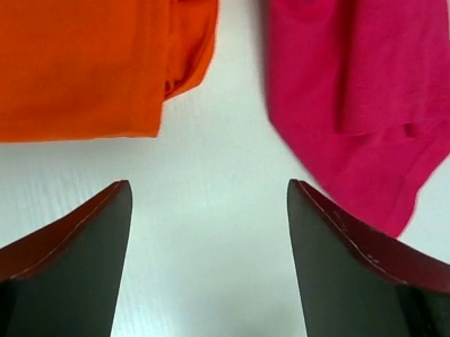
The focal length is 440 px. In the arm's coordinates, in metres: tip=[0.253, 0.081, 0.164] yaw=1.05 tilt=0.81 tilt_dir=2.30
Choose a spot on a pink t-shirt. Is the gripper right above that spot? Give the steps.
Pink t-shirt: pixel (370, 104)
Where the gripper would land: (140, 139)
Error right in the image ≈ 0.154 m
Error up in the image ≈ 0.020 m
Image right, in the arm's axes = (cos(yaw), sin(yaw)) = (cos(1.05), sin(1.05)) = (0.498, 0.867)
Image up, in the arm's axes = (-sin(yaw), cos(yaw)) = (-0.867, 0.498)
Move = error right × image right + error up × image up = 0.154 × (0.498, 0.867) + 0.020 × (-0.867, 0.498) = (0.059, 0.143) m
New position = tip + move = (0.253, 0.081) + (0.059, 0.143) = (0.312, 0.224) m
Distance to move = √(0.059² + 0.143²) = 0.155 m
Lined up (within 0.02 m)? 0.155 ≥ 0.02, so no
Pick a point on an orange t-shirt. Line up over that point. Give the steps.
Orange t-shirt: pixel (33, 0)
Where the gripper would land: (140, 139)
Error right in the image ≈ -0.059 m
Error up in the image ≈ 0.079 m
Image right, in the arm's axes = (cos(yaw), sin(yaw)) = (cos(1.05), sin(1.05)) = (0.498, 0.867)
Image up, in the arm's axes = (-sin(yaw), cos(yaw)) = (-0.867, 0.498)
Move = error right × image right + error up × image up = -0.059 × (0.498, 0.867) + 0.079 × (-0.867, 0.498) = (-0.098, -0.012) m
New position = tip + move = (0.253, 0.081) + (-0.098, -0.012) = (0.155, 0.069) m
Distance to move = √((-0.098)² + (-0.012)²) = 0.099 m
Already lined up (within 0.02 m)? 0.099 ≥ 0.02, so no
